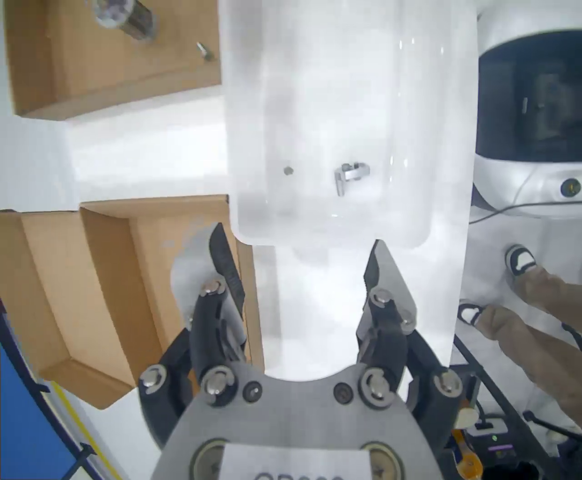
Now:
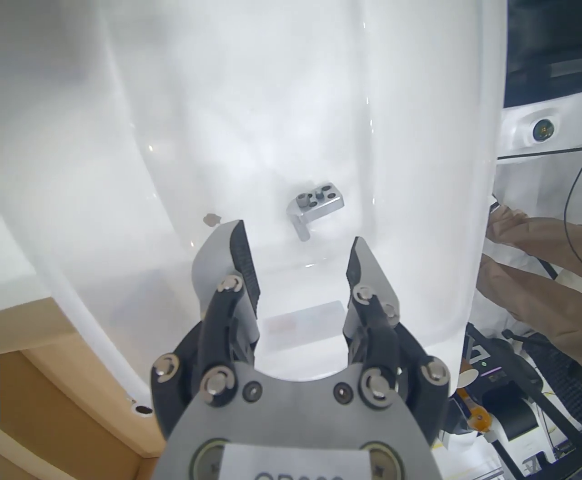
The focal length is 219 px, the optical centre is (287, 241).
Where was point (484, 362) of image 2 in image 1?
[495, 436]
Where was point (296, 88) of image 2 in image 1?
[355, 105]
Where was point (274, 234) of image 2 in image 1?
[322, 189]
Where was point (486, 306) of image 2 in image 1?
[510, 376]
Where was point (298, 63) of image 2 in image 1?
[360, 92]
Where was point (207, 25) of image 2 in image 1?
[317, 66]
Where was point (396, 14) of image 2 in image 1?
[421, 73]
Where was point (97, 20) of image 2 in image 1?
[264, 52]
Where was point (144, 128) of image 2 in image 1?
[270, 110]
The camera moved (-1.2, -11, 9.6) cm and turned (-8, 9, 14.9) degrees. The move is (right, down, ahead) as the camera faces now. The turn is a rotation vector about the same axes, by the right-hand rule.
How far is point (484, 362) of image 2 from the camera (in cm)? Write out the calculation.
In image 1: (495, 436)
Lens distortion: too large to triangulate
Estimated depth ≈ 101.9 cm
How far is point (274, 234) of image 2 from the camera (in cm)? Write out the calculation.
In image 1: (322, 189)
Lens distortion: small
With the camera's turn undone = (322, 189) rotated by (8, -9, -14.9) degrees = (269, 153)
Disparity in y = 153 − 234 = -81 px
Pixels from centre = 153 − 241 = -88 px
Depth = (focal length × move down − pixels from centre × move ahead) / disparity = (219 × (-11) − (-88) × 9.6) / (-81) = (-2409 − (-844.8)) / (-81) = -1564.2 / (-81) = 19.3 cm
